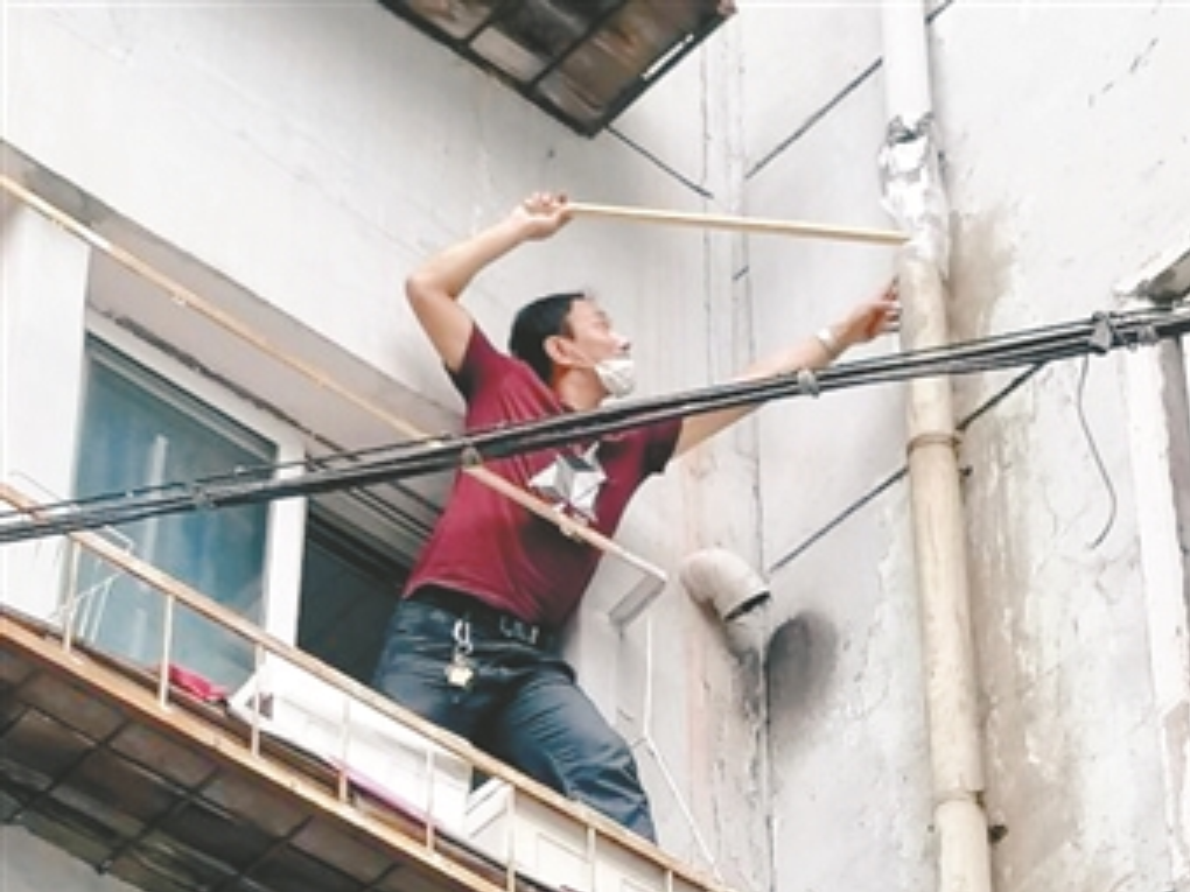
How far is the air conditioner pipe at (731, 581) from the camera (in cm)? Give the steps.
Endpoints: (702, 548), (744, 617)
Physical size ≈ 19.2 cm
Size in the image = √((744 − 702)² + (617 − 548)²) = 81 px
Focal length ≈ 3950 px
Depth = focal length × physical size / size in the image = 3950 × 19.2 / 81 = 936.3 cm
